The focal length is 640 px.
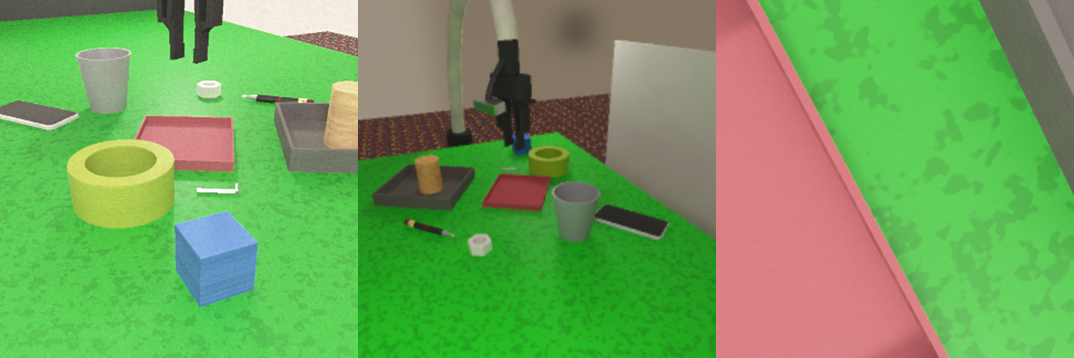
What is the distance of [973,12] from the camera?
0.223 m

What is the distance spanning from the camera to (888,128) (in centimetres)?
22.0

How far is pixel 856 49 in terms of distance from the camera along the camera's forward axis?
0.702 feet

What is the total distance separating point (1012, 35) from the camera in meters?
0.215

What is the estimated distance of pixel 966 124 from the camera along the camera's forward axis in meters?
0.227

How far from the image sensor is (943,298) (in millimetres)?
234

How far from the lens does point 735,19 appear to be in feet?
0.653
